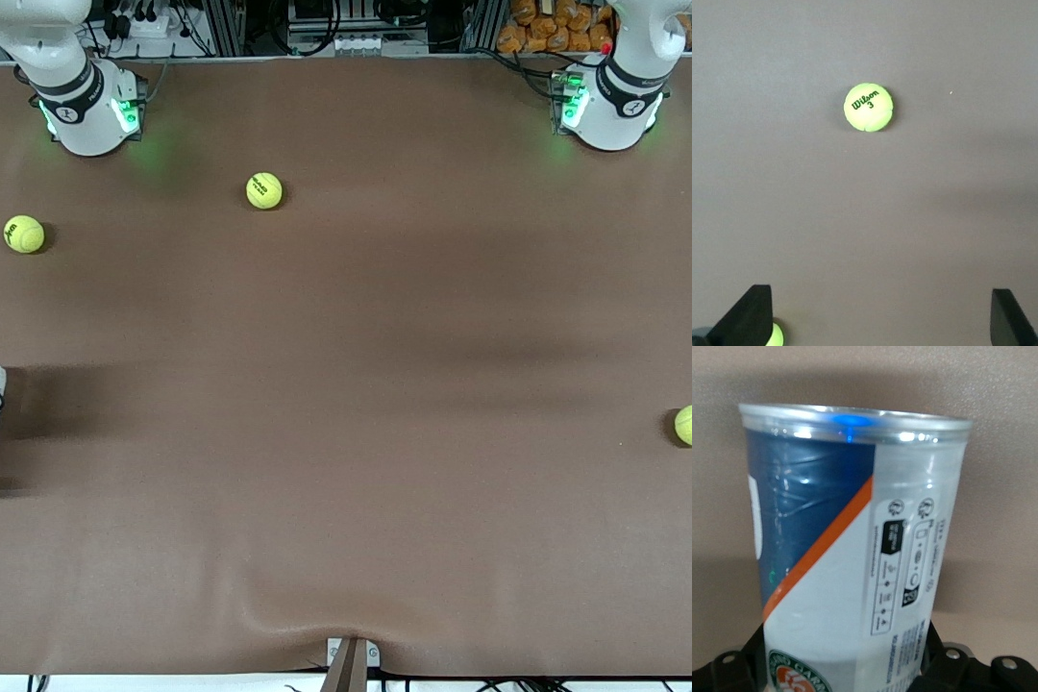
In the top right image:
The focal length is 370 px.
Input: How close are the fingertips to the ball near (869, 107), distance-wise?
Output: About 0.367 m from the ball near (869, 107).
